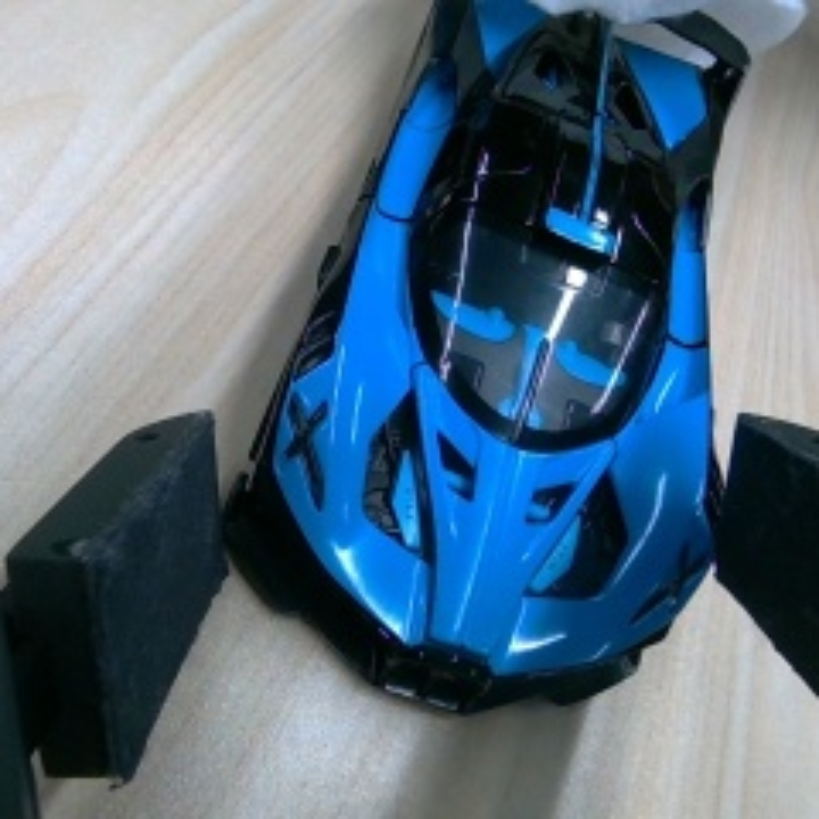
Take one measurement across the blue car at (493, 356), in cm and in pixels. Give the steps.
Physical span ≈ 6.5 cm
Opposite edges: (297, 342), (708, 372)
Span in the image = √((708 - 297)² + (372 - 342)²) = 412 px
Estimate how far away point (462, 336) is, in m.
0.110
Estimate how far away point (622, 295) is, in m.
0.119
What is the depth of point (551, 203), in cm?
12.1
